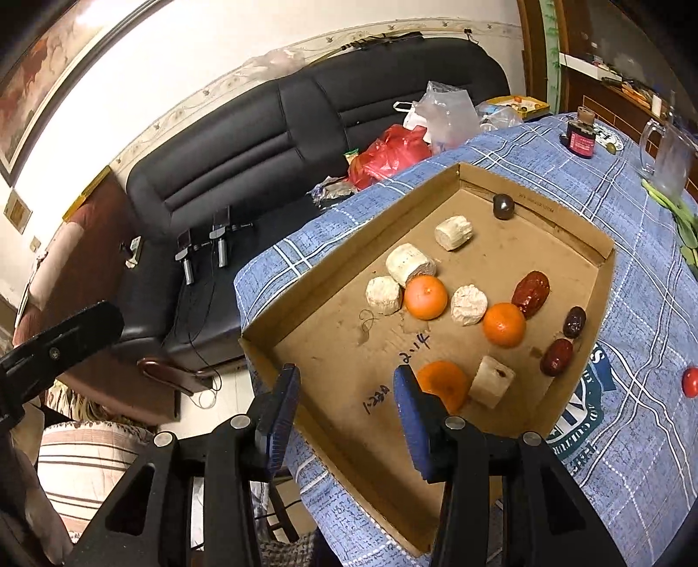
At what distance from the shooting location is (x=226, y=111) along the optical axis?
78.2 centimetres

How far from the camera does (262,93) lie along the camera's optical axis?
76.3cm

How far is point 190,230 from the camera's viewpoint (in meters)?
0.929

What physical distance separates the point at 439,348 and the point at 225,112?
1110 mm

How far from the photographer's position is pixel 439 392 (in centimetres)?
14.7

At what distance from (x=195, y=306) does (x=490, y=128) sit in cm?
122.0

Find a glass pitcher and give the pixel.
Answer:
(668, 153)

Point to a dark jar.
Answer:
(580,135)

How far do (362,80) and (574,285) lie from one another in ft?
3.354

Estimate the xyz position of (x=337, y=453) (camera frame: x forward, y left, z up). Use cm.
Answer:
(15.8, 0.5, -10.2)

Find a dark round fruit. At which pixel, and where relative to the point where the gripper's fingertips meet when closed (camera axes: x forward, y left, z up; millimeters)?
(503,206), offset (103, -164, 135)

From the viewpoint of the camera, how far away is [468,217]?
0.256 m

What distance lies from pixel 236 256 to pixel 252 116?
0.545 metres

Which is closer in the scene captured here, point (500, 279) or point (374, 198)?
point (500, 279)

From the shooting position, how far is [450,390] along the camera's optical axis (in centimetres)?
14.7

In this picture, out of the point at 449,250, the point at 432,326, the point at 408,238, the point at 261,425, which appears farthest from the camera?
the point at 408,238

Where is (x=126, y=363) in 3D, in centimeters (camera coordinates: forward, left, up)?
(83.3, 92.4, -26.8)

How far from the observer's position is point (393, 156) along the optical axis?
2.060 ft

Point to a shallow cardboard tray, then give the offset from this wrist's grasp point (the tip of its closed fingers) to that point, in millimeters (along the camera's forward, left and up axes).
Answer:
(332,349), offset (83, 11, -3)

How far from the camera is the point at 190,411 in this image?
1.078 metres

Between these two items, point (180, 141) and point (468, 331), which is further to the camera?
point (180, 141)
